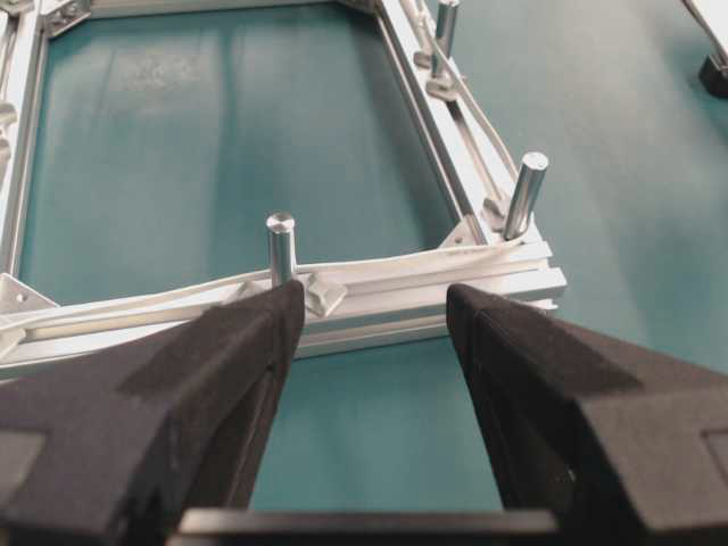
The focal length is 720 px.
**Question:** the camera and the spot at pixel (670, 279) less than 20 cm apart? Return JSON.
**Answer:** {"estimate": false}

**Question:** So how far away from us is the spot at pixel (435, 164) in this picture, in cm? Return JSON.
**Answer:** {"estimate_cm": 44.8}

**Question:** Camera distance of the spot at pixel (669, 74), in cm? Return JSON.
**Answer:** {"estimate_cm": 53.7}

